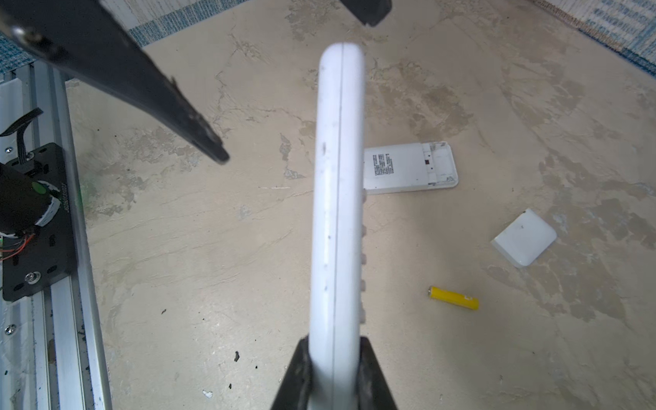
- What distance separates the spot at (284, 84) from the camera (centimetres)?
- Looks like 39 centimetres.
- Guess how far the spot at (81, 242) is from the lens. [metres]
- I'd say 0.31 metres.
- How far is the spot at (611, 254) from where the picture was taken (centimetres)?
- About 25 centimetres from the camera.
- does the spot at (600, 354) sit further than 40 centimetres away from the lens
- No.
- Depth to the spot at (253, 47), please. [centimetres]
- Depth: 43 centimetres.
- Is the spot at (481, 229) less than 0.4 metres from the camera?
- Yes.
